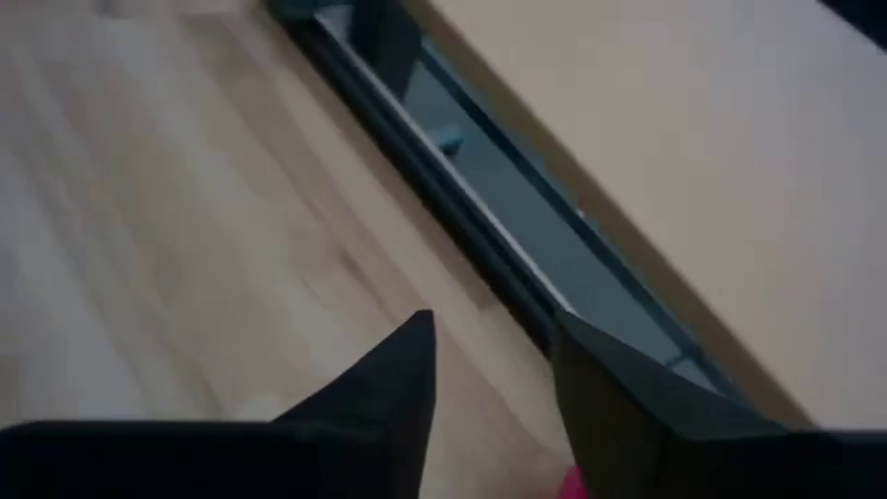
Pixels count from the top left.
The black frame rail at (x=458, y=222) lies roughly 180 mm from the fingertips.
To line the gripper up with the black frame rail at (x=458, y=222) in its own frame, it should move 3 mm left and 27 mm down.
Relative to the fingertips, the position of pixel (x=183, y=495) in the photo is lower.
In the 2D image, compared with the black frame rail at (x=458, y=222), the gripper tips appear lower.
